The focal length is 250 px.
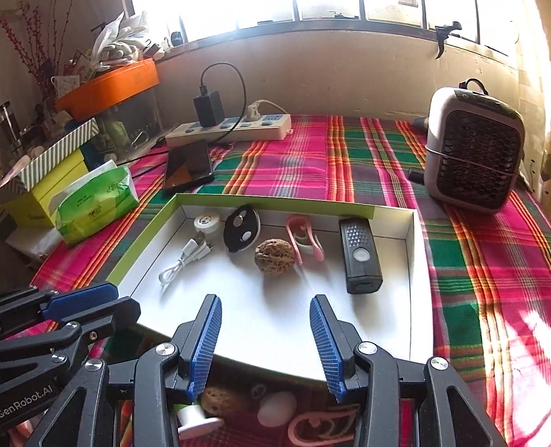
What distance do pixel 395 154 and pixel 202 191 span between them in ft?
0.96

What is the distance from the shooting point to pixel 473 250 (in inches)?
7.46

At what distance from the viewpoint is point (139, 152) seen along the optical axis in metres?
0.51

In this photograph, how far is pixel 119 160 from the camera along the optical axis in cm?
49.8

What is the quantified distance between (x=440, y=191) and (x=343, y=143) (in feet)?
0.64

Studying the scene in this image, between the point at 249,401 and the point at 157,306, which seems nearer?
the point at 249,401

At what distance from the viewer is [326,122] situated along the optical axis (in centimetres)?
46.2

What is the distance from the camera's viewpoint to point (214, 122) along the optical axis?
1.478ft

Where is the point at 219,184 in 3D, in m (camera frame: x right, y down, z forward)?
(-0.073, -0.052, 0.322)

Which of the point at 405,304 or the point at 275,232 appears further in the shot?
the point at 275,232

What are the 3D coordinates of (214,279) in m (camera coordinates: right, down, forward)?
(-0.053, 0.049, 0.207)

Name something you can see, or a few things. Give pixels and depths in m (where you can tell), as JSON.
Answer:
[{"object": "power strip", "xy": [226, 125], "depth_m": 0.440}, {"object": "phone", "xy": [189, 165], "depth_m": 0.366}, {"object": "green tissue pack", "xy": [97, 202], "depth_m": 0.280}, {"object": "pink clip", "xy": [322, 426], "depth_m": 0.102}, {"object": "white cable", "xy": [184, 262]}, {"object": "small heater", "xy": [474, 149]}]

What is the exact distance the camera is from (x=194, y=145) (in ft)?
1.41

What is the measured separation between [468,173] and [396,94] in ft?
1.12

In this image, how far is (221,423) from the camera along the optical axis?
105 millimetres

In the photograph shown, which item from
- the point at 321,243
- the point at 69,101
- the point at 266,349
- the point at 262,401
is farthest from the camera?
the point at 69,101

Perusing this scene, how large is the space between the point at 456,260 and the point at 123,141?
2.121 ft

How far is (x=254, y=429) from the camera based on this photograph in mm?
114
